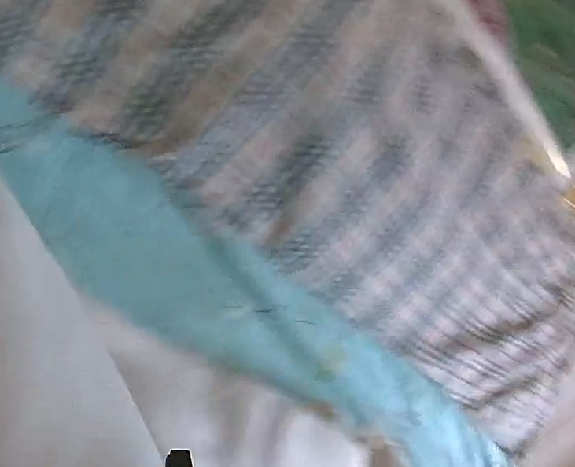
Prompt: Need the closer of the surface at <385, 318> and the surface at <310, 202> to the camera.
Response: the surface at <310, 202>

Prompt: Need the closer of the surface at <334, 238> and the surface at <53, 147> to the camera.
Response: the surface at <53, 147>

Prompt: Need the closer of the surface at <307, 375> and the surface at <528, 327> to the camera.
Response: the surface at <307, 375>

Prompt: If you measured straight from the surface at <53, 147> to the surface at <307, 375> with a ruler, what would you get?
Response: 13.1 inches

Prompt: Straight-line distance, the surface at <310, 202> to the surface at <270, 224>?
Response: 2.0 inches

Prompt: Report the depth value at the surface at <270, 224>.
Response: 21.3 inches

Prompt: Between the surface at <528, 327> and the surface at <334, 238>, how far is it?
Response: 19.6 inches

